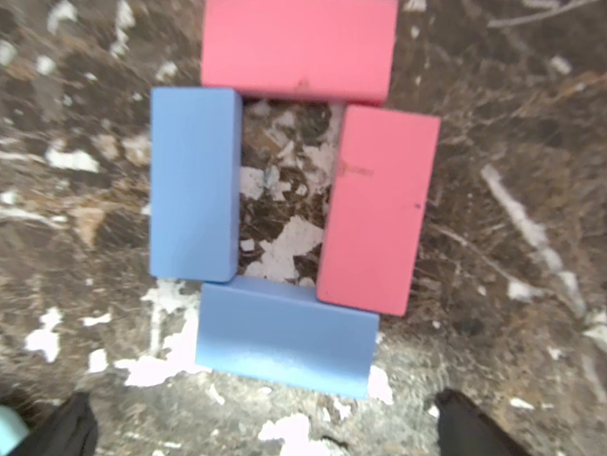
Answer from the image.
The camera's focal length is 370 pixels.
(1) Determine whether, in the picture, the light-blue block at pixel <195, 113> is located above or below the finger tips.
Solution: above
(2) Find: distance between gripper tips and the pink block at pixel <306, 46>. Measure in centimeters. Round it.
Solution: 10
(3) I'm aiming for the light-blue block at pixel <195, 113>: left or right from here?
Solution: left
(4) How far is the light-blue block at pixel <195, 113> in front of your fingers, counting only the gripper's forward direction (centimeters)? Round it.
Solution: 6
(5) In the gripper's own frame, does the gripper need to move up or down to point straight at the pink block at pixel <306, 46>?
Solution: up
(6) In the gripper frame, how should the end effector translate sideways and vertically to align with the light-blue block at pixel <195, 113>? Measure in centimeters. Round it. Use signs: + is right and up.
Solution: (-2, 6)
